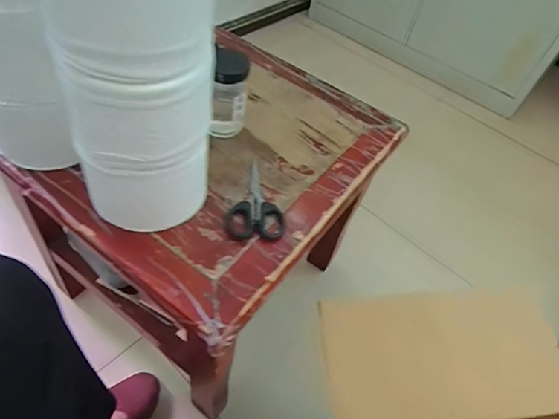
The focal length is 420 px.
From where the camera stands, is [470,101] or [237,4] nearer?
[237,4]

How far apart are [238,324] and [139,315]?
0.270 m

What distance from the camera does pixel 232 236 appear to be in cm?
46.4

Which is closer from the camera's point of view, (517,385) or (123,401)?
(517,385)

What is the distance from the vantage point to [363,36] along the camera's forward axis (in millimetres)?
1455

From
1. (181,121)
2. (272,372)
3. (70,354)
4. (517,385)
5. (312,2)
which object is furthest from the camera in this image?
(312,2)

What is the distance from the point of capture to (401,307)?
1.651 feet

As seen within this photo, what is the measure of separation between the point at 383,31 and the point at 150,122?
125.9 centimetres

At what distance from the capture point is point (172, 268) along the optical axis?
1.423 feet

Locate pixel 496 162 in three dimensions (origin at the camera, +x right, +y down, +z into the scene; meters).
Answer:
(0.471, -0.103, 0.936)

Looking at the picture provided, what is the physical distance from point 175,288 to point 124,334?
391 mm

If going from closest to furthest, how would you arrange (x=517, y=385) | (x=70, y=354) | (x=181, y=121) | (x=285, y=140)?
(x=181, y=121)
(x=70, y=354)
(x=517, y=385)
(x=285, y=140)

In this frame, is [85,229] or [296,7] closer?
[85,229]

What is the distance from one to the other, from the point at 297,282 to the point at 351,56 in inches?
32.72

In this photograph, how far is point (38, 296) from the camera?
1.279ft

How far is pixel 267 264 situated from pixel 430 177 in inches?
23.12

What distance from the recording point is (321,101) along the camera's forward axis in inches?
25.16

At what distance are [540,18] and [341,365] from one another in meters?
1.121

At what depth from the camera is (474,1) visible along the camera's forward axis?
3.976 feet

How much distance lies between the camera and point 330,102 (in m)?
0.640

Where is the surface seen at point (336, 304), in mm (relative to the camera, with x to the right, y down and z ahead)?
(67, 113, 503)

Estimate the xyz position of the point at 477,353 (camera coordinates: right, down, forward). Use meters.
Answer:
(0.222, 0.163, 0.483)

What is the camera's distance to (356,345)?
50.0 centimetres
